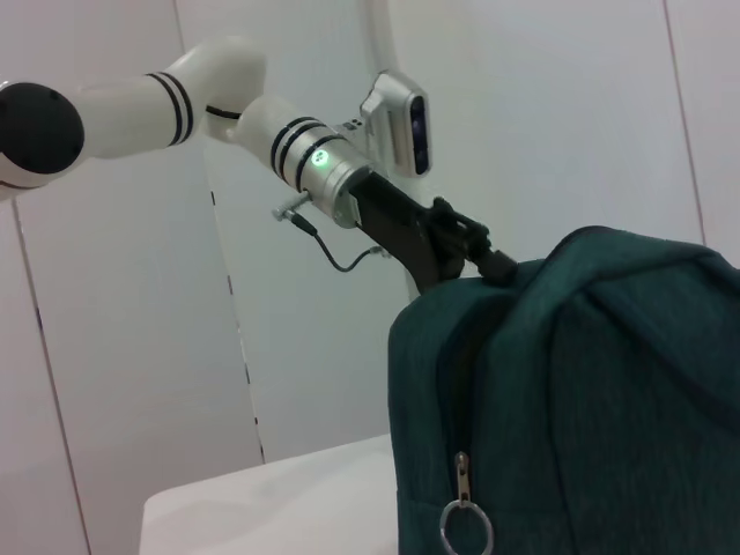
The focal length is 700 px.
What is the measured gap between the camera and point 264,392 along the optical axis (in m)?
1.436

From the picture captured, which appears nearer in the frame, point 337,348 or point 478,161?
point 478,161

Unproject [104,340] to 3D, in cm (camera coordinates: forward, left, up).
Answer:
(139.2, 54.0, -12.1)

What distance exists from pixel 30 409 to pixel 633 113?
1195mm

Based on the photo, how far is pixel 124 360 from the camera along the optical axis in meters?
1.395

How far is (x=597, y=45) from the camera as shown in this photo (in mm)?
755

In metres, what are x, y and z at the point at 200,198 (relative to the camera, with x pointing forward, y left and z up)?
(1.427, 0.360, 0.165)

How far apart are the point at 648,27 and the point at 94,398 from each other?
3.834 ft

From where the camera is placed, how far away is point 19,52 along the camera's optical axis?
1.372 meters

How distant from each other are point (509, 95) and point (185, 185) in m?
0.749

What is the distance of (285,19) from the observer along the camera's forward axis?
1378 millimetres

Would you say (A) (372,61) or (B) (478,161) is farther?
(A) (372,61)

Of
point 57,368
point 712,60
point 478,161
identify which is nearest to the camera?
point 712,60

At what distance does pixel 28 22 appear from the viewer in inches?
53.92

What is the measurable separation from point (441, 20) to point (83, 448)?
102.2cm

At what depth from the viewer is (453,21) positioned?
104.0 centimetres

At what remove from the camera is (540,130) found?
2.892ft

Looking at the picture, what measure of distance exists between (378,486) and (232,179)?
92.4cm

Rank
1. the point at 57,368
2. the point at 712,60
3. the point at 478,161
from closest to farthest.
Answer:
the point at 712,60 < the point at 478,161 < the point at 57,368

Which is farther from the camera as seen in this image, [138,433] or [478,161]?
[138,433]

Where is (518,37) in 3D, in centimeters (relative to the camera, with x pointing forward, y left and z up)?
(88.7, -17.7, 30.5)

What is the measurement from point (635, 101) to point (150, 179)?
3.288 ft

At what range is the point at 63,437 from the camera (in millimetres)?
1359
